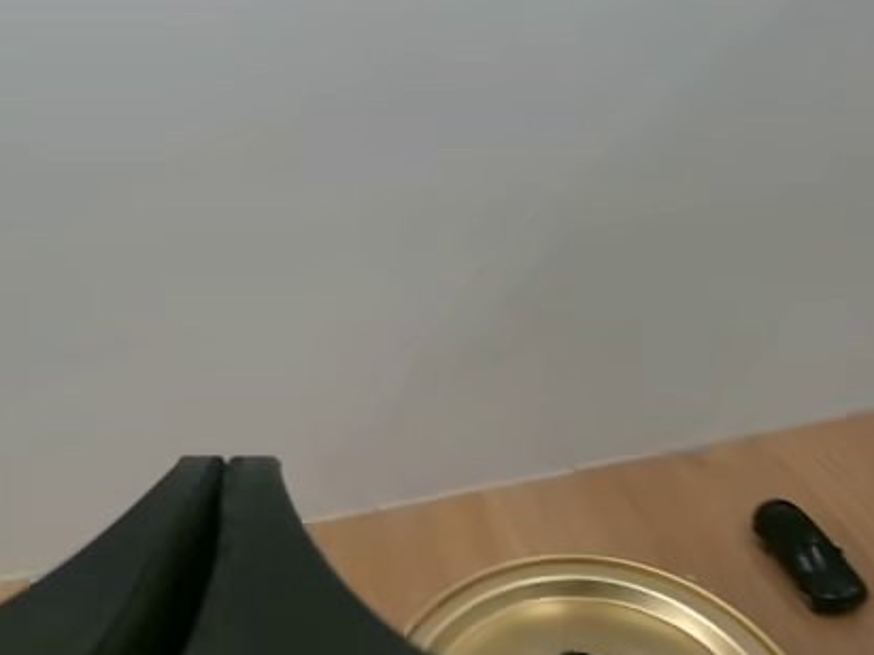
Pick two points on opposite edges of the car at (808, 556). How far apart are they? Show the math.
Actual size: about 2.9 cm
Endpoints: (788, 573), (831, 538)
Apparent size = sqrt((831 - 788)^2 + (573 - 538)^2) = 55 px
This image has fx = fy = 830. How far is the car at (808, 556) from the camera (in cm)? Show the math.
Depth = focal length * actual size / apparent size = 830 * 2.9 / 55 = 43.8 cm
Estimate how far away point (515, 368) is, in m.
0.51
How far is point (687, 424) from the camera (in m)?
0.53
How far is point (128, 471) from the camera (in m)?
0.53
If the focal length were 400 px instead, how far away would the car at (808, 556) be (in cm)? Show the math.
Depth = focal length * actual size / apparent size = 400 * 2.9 / 55 = 21.1 cm
